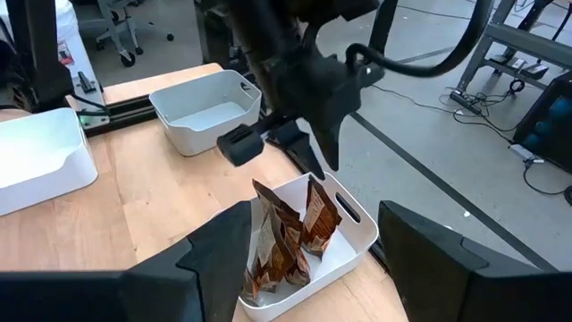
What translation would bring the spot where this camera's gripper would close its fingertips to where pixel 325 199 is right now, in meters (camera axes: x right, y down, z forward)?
(0.036, 0.027, 0.241)

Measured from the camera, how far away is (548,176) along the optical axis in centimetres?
174.4

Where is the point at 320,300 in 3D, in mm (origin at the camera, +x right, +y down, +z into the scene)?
(45, 185, 385)

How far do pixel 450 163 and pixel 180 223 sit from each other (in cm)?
180.4

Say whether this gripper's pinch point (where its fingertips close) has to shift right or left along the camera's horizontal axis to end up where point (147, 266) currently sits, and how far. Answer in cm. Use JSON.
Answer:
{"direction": "left", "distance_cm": 4.0}

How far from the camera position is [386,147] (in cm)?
189.3

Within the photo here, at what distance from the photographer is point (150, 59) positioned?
2546mm

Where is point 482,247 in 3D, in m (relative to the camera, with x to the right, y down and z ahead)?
(0.047, 0.021, 0.069)

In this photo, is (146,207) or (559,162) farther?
(559,162)

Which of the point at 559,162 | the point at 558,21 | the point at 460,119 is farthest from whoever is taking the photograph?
the point at 558,21

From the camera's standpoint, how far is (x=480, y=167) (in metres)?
1.785

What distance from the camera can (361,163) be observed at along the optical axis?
1.776m

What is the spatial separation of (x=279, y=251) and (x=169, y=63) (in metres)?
2.604

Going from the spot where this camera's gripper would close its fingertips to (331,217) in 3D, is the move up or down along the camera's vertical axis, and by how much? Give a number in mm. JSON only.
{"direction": "down", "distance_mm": 50}

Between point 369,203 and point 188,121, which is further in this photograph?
point 369,203

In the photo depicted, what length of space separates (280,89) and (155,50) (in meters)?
2.872

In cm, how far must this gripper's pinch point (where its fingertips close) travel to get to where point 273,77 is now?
17.5

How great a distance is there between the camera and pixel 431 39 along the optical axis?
3.047 metres

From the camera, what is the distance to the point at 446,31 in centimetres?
321.9

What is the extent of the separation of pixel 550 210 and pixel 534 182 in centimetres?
19.8

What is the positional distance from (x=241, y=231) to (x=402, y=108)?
2.352m

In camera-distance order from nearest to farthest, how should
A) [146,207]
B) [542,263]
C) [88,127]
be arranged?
[146,207] < [88,127] < [542,263]

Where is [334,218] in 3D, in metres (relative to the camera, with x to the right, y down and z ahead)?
(0.058, 0.068, 0.349)

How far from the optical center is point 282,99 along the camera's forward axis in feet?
0.872

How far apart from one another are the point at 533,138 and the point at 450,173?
0.652 m

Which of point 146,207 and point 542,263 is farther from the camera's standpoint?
point 542,263

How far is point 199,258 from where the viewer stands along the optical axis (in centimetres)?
6.3
